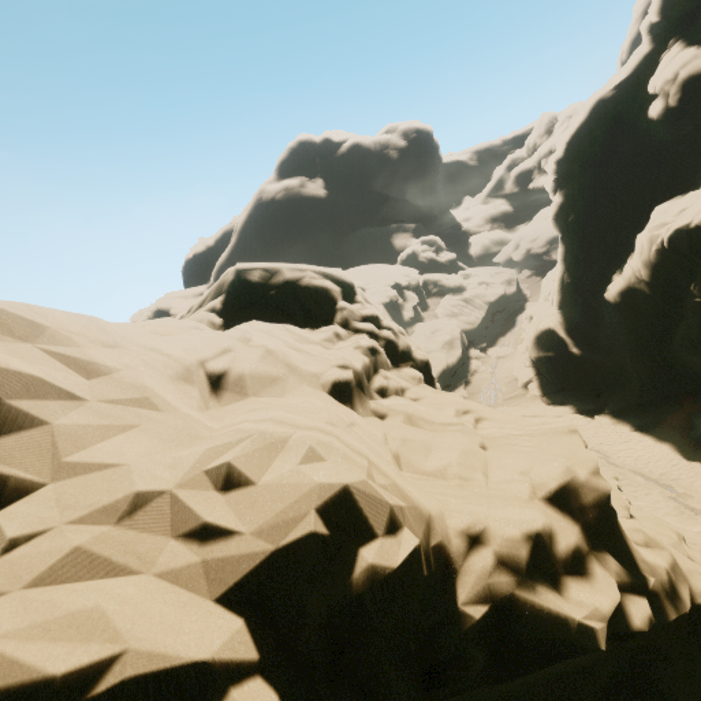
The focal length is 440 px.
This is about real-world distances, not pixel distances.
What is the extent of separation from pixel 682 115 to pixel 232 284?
83.8ft

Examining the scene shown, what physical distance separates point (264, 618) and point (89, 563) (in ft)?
4.65

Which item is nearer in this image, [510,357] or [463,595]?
[463,595]

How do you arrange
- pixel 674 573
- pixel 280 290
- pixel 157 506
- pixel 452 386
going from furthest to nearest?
pixel 452 386
pixel 280 290
pixel 674 573
pixel 157 506

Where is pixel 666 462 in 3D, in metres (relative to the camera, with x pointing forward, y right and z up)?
(20.10, 14.96, -5.25)

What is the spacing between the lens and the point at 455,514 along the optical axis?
613cm

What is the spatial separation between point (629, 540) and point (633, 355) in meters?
21.2

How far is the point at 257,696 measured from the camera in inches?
131

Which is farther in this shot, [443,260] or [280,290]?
[443,260]

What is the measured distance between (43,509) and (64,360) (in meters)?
1.98

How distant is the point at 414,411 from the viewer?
28.5 ft

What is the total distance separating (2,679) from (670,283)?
25205 millimetres

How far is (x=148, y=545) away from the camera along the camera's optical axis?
12.7 ft

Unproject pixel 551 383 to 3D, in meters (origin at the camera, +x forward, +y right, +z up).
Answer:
(33.97, 16.03, -2.52)

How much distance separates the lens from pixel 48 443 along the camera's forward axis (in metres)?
4.39

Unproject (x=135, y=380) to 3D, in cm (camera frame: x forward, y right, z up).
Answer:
(561, -262, -35)

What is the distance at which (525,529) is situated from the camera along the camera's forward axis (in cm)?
595

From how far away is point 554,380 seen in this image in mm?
33265

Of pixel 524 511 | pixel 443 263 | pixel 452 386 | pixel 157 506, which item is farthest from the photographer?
pixel 443 263

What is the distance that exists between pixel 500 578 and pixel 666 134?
28.6m

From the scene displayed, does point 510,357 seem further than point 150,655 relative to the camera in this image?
Yes

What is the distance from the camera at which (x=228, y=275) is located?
433 inches

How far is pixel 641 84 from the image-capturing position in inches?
987
